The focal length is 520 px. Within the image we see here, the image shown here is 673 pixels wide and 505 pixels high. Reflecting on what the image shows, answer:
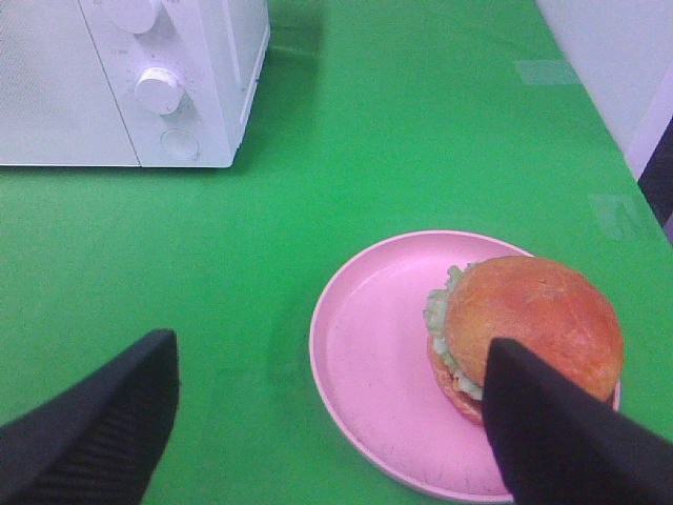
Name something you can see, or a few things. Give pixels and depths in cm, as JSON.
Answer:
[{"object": "white wall", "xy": [620, 63], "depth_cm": 56.4}, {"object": "pink plate", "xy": [368, 348], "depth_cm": 39.0}, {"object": "burger", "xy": [531, 321], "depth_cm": 28.4}]

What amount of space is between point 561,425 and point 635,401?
340mm

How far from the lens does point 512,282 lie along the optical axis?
301 mm

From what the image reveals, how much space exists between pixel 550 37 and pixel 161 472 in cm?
69.5

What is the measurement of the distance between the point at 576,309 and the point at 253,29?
0.48m

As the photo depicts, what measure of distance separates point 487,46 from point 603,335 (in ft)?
1.74

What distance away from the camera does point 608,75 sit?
0.59 meters

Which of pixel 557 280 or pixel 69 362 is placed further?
pixel 69 362

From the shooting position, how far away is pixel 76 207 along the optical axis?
0.51 meters

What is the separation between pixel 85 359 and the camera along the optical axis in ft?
1.32

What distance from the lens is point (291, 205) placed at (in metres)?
0.51

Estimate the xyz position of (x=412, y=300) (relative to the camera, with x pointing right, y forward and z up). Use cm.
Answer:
(6.0, 41.9, -5.4)

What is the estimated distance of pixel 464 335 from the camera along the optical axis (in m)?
0.31

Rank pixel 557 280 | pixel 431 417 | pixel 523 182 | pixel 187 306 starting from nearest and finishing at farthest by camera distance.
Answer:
pixel 557 280 → pixel 431 417 → pixel 187 306 → pixel 523 182

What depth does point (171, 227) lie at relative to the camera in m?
0.49

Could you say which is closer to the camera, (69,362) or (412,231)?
(69,362)

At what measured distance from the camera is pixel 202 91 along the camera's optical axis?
461 millimetres

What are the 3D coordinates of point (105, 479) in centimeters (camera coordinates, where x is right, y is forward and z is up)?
(-3.6, 8.2, -3.8)
